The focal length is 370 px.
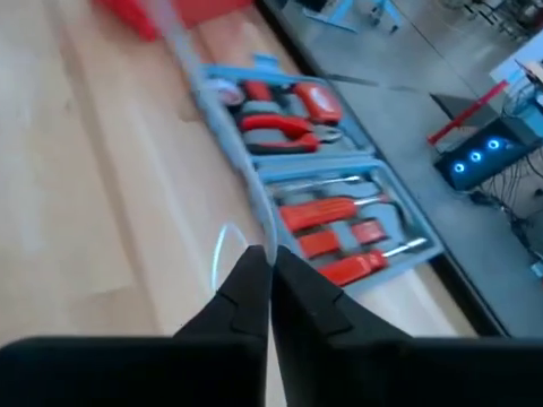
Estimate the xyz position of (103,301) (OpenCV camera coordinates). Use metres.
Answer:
(-0.096, 0.056, 0.201)

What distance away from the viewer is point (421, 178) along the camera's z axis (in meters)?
2.402

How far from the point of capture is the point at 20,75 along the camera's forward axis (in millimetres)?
253

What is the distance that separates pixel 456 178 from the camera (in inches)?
105.27

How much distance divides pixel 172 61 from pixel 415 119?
9.299 feet

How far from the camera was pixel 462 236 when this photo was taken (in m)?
2.446

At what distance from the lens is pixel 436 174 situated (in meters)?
2.567

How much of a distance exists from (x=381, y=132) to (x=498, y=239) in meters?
1.179

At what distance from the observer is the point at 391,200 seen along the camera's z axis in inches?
15.71

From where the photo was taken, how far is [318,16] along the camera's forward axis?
3005 mm

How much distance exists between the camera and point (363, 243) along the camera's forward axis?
33.4 centimetres

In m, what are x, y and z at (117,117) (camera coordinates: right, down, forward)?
(-0.123, -0.069, 0.283)

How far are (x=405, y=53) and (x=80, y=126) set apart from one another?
399.5 centimetres

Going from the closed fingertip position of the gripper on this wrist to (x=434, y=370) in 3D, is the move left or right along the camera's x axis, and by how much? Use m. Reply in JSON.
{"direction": "right", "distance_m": 0.016}

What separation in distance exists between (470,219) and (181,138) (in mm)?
2739

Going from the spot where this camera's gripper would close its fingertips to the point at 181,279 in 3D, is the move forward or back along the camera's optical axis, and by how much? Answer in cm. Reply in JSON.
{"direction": "forward", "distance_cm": 12.7}

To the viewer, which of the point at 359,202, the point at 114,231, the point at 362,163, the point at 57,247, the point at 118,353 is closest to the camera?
the point at 118,353

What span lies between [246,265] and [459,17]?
6.906 meters

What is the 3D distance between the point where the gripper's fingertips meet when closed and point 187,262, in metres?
0.149

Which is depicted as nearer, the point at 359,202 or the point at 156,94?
the point at 156,94

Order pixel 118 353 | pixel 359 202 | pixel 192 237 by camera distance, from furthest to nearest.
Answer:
pixel 359 202 > pixel 192 237 > pixel 118 353

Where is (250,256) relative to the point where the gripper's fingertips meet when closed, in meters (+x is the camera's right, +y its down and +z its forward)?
(-0.005, -0.005, -0.014)

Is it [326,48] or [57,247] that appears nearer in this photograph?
[57,247]

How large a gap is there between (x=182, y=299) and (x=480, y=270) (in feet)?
8.196

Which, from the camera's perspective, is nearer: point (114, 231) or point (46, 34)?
point (114, 231)

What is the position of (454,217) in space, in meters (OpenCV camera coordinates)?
(1.181, 0.092, 2.529)

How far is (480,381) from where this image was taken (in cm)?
3.8
